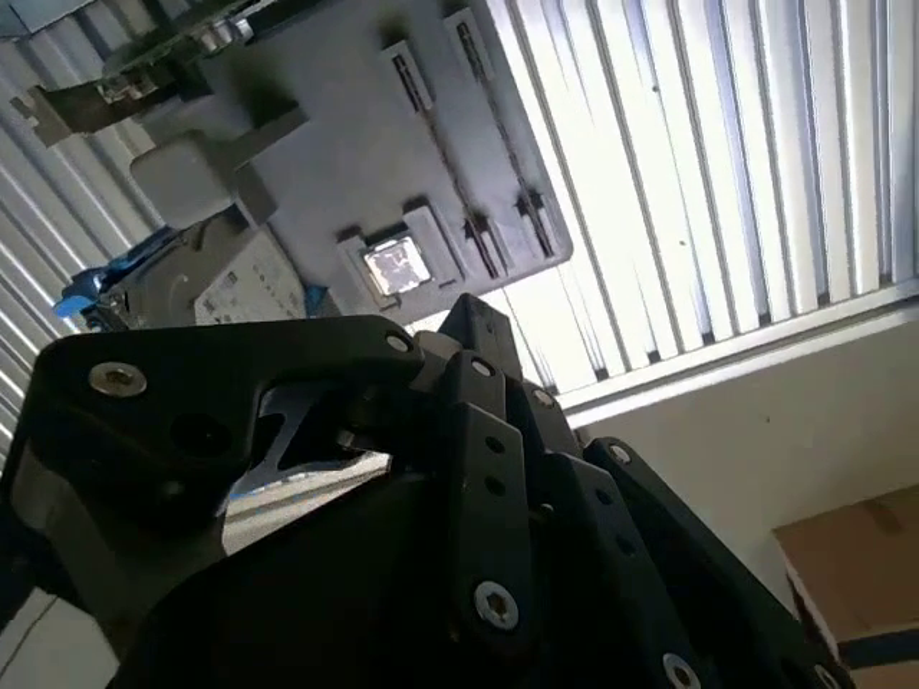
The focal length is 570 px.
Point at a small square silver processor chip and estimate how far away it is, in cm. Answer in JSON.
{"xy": [394, 261], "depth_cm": 35.6}
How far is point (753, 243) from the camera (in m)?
0.371
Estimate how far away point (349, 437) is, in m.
0.105
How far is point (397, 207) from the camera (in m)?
0.349
